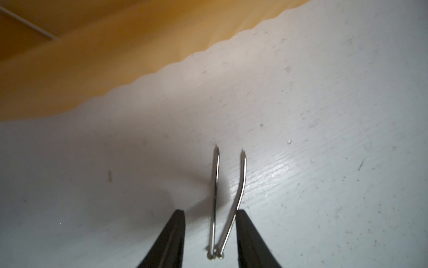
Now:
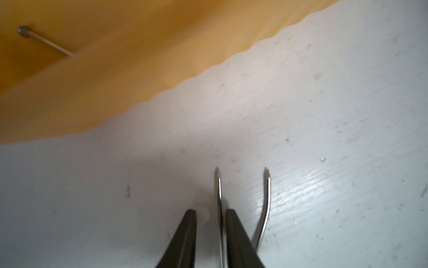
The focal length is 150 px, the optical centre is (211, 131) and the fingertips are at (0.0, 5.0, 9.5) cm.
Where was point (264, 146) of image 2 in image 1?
[241, 130]
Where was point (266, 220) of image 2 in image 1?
[241, 195]
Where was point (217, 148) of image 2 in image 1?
[199, 133]
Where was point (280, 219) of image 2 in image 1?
[253, 194]
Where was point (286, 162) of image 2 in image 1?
[259, 144]
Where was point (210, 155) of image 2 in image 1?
[192, 139]
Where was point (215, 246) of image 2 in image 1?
[207, 213]
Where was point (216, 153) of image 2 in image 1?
[198, 137]
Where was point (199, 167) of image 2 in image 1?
[182, 151]
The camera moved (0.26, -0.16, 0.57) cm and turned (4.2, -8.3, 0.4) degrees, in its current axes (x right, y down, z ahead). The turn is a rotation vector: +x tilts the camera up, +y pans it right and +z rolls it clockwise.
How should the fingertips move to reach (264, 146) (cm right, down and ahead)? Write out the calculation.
Same point in image 1: (241, 130)
Lens distortion: small
Corrected for the turn = (241, 130) rotated by (-4.2, 8.3, -0.4) degrees = (265, 141)
Shift in y = 141 − 146 = -5 px, too small to triangulate
Depth ≈ 8.7 cm
Right of the camera = (x − centre x) × depth / focal length = (264 − 211) × 8.7 / 150 = 3.1 cm
Down from the camera = (y − centre y) × depth / focal length = (146 − 131) × 8.7 / 150 = 0.9 cm
From the fingertips = (right, down, depth) − fingertips = (3.1, 0.9, 8.7) − (0.0, 5.0, 9.5) = (3.1, -4.1, -0.8) cm
Would the fingertips close on that exact spot? no
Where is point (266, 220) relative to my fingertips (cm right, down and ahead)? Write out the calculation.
Same point in image 1: (241, 195)
Lens distortion: small
Corrected for the turn = (241, 195) rotated by (-4.2, 8.3, -0.4) degrees = (267, 211)
Shift in y = 211 − 220 = -9 px, too small to triangulate
Depth ≈ 8.9 cm
Right of the camera ≈ 3.2 cm
Down from the camera ≈ 4.9 cm
From the fingertips = (right, down, depth) − fingertips = (3.2, 4.9, 8.9) − (0.0, 5.0, 9.5) = (3.2, -0.1, -0.6) cm
Would the fingertips close on that exact spot? maybe
